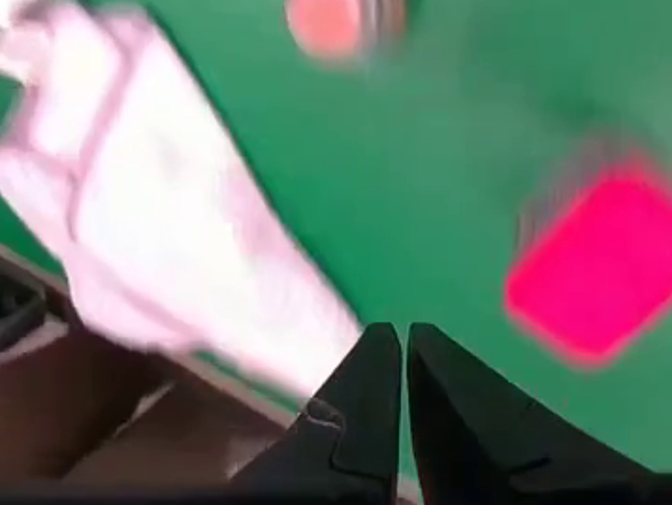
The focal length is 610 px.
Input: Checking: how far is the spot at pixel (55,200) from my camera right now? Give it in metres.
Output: 0.353
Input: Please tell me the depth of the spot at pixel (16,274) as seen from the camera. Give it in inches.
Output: 15.8
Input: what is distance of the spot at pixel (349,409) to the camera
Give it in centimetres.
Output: 7.3
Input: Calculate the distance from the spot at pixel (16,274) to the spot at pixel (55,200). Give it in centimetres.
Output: 8.0
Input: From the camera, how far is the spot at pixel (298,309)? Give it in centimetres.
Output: 33.1
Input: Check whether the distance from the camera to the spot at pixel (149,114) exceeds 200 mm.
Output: yes
